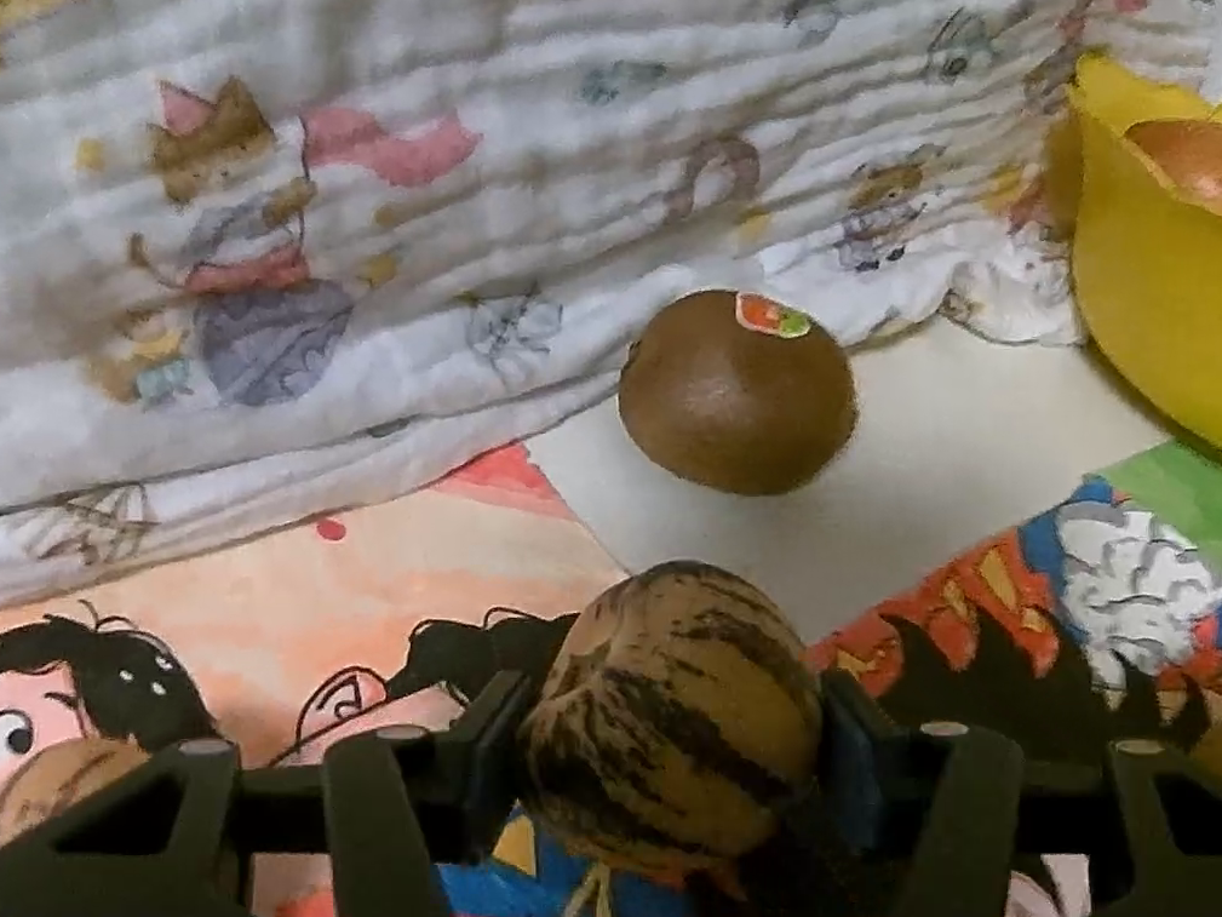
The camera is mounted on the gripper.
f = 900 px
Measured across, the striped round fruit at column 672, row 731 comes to 4.2 cm.
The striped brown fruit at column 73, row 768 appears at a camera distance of 12.4 cm.
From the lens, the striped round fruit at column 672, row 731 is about 12.0 cm away.
